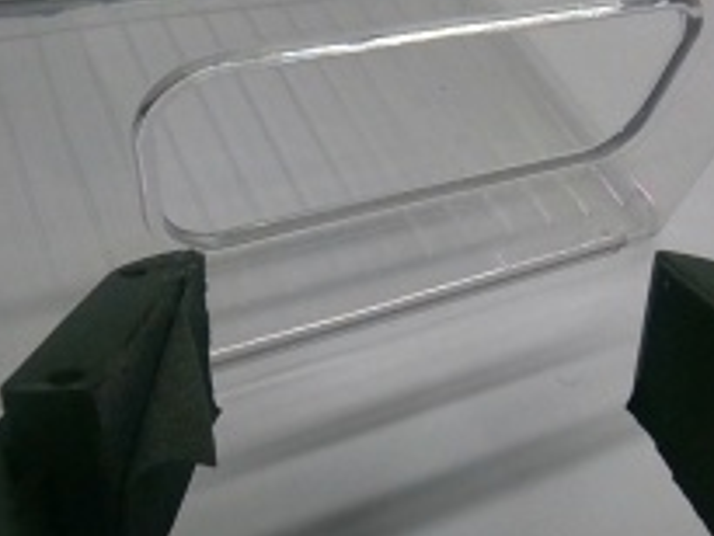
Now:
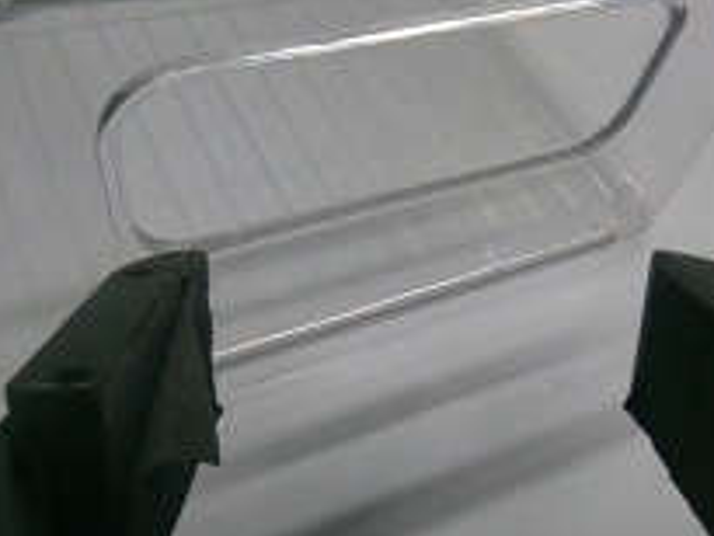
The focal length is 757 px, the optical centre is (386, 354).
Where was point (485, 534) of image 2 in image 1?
[493, 528]
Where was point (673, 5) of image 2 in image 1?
[689, 14]
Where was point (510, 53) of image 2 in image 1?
[525, 59]
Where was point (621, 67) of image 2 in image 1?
[634, 75]
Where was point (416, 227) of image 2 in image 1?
[430, 228]
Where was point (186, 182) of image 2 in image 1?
[206, 179]
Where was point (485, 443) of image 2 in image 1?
[494, 440]
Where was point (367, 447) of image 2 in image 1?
[378, 440]
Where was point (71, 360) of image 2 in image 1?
on the gripper
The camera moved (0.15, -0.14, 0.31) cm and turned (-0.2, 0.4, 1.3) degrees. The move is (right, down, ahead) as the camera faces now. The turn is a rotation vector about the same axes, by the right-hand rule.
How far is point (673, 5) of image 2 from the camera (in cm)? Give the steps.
Same point in image 1: (689, 14)
Lens distortion: small
Corrected for the turn = (689, 14) rotated by (0.2, -0.4, -1.3) degrees = (676, 5)
Disparity in x = 676 - 673 = 3 px, too small to triangulate
Depth ≈ 10.9 cm
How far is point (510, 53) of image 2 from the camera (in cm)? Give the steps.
Same point in image 1: (525, 59)
Lens distortion: small
Corrected for the turn = (525, 59) rotated by (0.2, -0.4, -1.3) degrees = (513, 53)
Disparity in x = 513 - 510 = 3 px, too small to triangulate
Depth ≈ 20.4 cm
